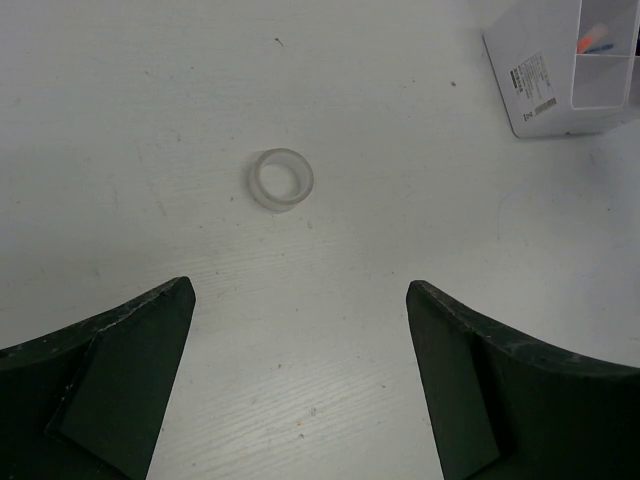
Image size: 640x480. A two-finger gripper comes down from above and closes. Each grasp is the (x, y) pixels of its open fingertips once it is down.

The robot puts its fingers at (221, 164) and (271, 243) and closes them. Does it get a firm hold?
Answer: No

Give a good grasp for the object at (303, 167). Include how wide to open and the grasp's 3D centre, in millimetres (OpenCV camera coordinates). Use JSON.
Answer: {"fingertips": [[245, 154], [310, 210]], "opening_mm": 71, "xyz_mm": [-28, -51, 331]}

